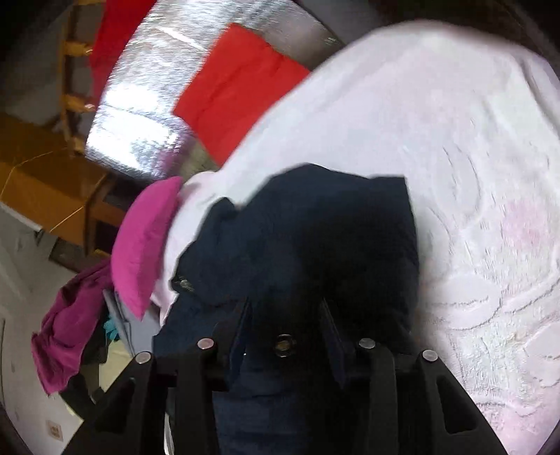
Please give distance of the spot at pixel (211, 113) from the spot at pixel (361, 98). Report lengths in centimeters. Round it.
approximately 49 centimeters
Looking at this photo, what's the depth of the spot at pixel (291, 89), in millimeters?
approximately 413 millimeters
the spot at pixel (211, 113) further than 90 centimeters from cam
no
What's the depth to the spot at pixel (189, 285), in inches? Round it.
approximately 11 inches
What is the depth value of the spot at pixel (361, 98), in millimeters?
approximately 209 millimeters
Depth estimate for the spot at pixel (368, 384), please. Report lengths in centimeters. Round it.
approximately 6 centimeters
